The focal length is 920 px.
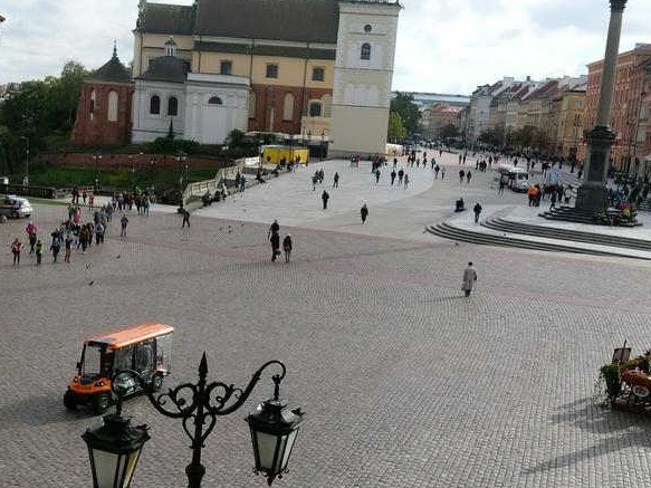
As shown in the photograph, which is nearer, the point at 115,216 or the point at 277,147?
the point at 115,216

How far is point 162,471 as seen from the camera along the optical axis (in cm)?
1179

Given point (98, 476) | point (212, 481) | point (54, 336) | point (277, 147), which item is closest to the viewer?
point (98, 476)

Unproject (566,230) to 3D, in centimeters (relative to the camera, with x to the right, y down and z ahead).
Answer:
(1059, -59, 4111)

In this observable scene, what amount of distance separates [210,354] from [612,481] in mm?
8088

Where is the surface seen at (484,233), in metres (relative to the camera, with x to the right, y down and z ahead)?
(6.79, -0.43, 39.88)

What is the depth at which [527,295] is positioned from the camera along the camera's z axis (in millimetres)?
26975

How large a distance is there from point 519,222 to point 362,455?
31307 mm

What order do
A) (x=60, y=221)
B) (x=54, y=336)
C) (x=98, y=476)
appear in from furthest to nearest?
(x=60, y=221), (x=54, y=336), (x=98, y=476)

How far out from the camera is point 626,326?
23.2 meters

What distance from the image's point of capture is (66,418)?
1377 centimetres

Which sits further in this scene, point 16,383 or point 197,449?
point 16,383

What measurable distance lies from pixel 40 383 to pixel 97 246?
699 inches

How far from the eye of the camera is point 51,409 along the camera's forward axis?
1408 cm

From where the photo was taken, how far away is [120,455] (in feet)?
18.2

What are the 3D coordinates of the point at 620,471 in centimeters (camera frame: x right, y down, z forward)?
(412, 319, 1308)

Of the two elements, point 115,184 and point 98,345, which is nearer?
point 98,345

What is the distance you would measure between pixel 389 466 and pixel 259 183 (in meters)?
46.4

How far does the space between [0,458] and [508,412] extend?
8.12 meters

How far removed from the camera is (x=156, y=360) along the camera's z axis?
15836 millimetres

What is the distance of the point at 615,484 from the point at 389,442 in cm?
313

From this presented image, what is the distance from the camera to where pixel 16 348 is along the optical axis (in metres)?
17.3

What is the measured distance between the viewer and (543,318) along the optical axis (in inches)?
929
